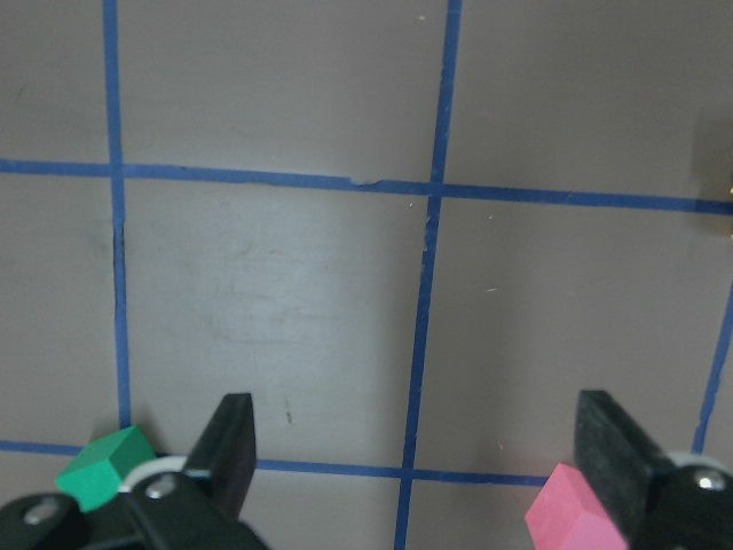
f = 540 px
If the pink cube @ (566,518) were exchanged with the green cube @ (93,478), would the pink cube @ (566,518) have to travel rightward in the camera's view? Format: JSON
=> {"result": "no"}
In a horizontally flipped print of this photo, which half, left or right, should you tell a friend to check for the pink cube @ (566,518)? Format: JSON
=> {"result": "left"}
